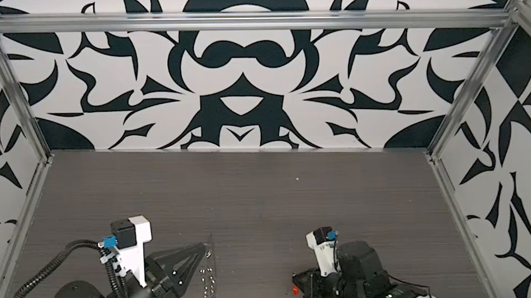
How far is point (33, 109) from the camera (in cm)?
115.5
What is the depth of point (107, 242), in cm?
54.1
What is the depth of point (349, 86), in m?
1.120
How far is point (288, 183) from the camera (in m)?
1.191
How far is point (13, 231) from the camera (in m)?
1.116
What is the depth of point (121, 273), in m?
0.557
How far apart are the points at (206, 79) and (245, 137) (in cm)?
22.4
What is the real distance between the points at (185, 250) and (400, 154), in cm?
89.7
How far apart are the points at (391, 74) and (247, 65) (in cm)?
38.0
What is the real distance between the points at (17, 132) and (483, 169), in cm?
125.1
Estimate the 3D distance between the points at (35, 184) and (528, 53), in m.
1.279
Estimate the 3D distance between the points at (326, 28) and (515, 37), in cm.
43.3
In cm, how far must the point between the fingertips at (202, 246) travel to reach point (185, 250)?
3.3
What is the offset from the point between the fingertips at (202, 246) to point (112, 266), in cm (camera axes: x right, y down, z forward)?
-11.4, 1.6, -8.4
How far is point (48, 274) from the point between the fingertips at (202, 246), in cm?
24.5
